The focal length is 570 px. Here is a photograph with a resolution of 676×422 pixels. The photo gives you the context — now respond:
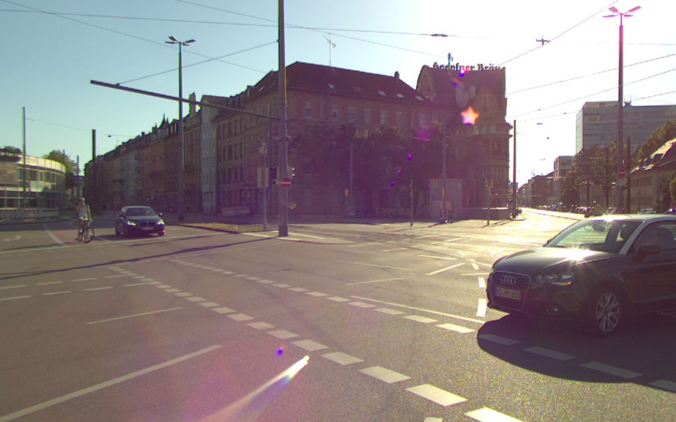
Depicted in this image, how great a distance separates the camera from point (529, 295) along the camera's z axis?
22.2 feet

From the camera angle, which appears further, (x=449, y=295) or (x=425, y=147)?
(x=425, y=147)

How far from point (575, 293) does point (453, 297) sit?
9.26 feet

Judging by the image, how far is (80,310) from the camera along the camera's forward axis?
8662mm

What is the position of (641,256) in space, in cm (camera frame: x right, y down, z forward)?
(367, 53, 674)

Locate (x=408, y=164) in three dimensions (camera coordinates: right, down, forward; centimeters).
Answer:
(873, -559, 7038)

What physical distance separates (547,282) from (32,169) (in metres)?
82.9

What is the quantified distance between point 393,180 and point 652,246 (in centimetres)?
7285

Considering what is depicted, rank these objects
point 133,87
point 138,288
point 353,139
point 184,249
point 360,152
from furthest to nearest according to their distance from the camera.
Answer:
point 360,152 → point 353,139 → point 133,87 → point 184,249 → point 138,288

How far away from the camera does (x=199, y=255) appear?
17.5 m

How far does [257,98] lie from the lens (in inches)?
3024

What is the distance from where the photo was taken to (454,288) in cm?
1013

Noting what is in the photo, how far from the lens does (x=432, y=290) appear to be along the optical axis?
985 centimetres

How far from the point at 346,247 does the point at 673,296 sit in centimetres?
1309

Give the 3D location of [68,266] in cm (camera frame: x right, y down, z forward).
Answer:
(-703, 140, 1544)

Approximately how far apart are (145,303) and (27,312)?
5.22 feet

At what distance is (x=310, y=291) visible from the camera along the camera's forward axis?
9828mm

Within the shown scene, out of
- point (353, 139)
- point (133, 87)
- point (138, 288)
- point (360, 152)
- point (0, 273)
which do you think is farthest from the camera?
point (360, 152)

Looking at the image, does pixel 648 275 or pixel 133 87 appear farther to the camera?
pixel 133 87

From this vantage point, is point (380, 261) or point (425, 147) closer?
point (380, 261)

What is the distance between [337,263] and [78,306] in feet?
22.6

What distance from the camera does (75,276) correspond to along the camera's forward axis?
13.2 metres

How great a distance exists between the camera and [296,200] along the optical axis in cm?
7162
